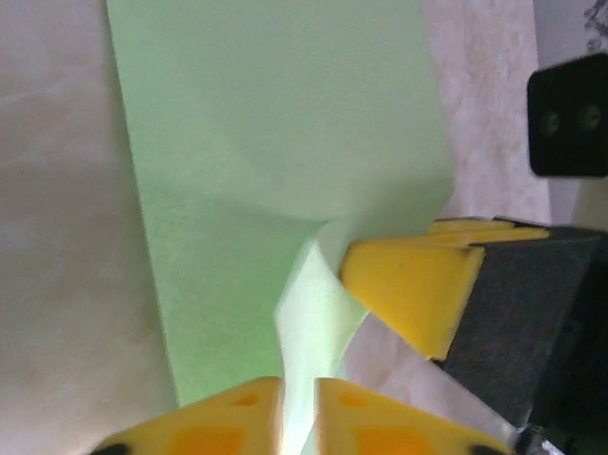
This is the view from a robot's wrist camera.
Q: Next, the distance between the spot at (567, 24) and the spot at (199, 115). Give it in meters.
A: approx. 0.553m
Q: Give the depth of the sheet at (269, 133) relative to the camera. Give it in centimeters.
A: approx. 16.4cm
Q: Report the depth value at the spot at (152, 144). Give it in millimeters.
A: approx. 132mm
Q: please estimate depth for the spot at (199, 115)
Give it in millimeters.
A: approx. 145mm
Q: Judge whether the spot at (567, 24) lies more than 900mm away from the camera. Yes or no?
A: no
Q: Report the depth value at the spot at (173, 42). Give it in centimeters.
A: approx. 13.9cm
